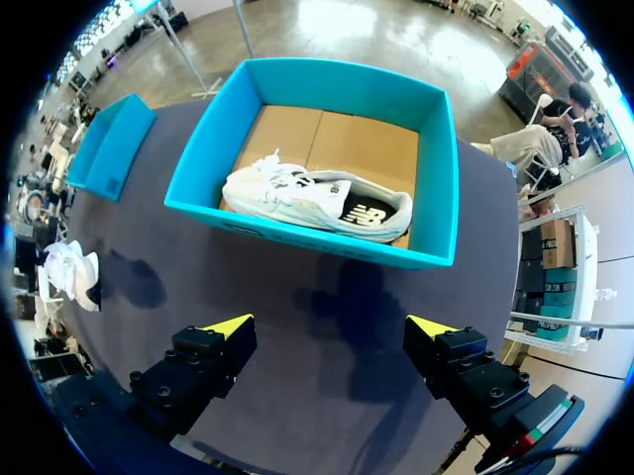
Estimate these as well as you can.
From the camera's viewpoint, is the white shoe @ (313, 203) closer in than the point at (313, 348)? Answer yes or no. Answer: Yes
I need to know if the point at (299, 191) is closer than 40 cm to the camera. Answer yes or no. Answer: Yes
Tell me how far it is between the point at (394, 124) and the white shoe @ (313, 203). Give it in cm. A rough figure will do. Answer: Best guess: 29 cm.
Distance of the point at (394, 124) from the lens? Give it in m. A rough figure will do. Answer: The point at (394, 124) sits about 0.38 m away.
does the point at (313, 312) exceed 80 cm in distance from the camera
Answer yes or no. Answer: No
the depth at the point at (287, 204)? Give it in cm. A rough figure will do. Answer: Approximately 25 cm.
